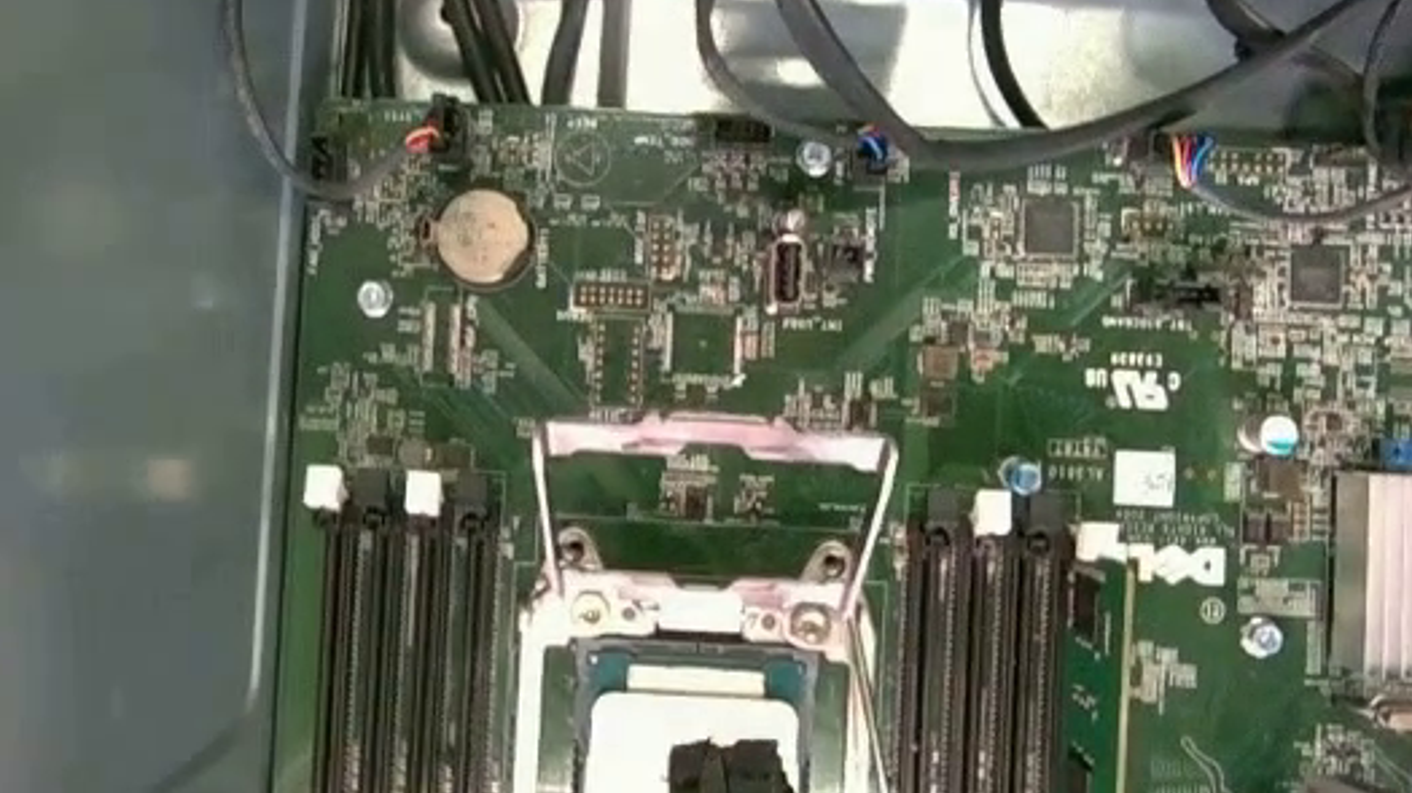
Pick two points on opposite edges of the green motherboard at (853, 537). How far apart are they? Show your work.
Real size ≈ 23.0 cm
Edge pixels: (288, 523), (1384, 551)
Size in the image = √((1384 - 288)² + (551 - 523)²) = 1096 px
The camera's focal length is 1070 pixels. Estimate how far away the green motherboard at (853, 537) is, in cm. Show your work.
Depth = focal length × real size / size in the image = 1070 × 23.0 / 1096 = 22.5 cm
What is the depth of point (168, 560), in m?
0.185
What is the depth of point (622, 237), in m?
0.233
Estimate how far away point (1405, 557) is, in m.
0.218
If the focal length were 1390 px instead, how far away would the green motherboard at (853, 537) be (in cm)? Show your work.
Depth = focal length × real size / size in the image = 1390 × 23.0 / 1096 = 29.2 cm
